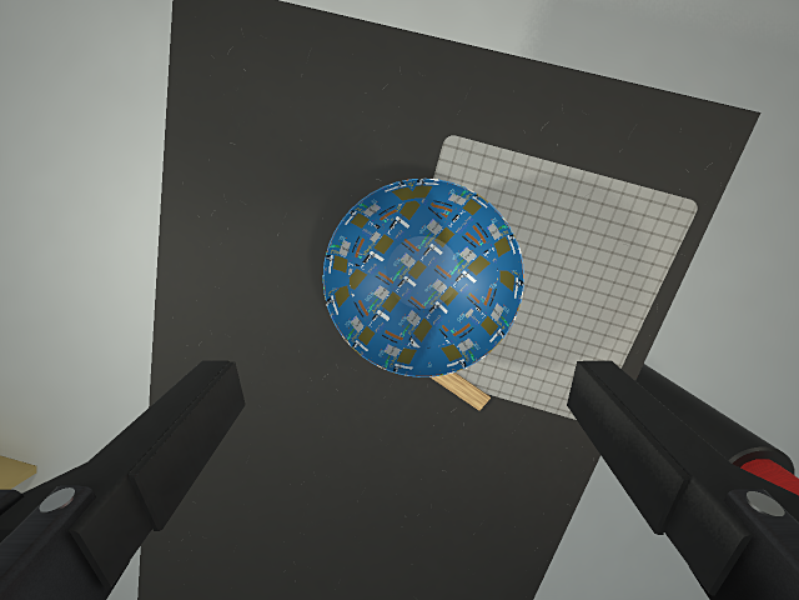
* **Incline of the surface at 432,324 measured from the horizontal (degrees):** 40
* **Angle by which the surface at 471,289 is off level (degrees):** 39
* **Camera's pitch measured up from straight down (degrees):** 14
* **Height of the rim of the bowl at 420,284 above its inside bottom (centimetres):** 8.5
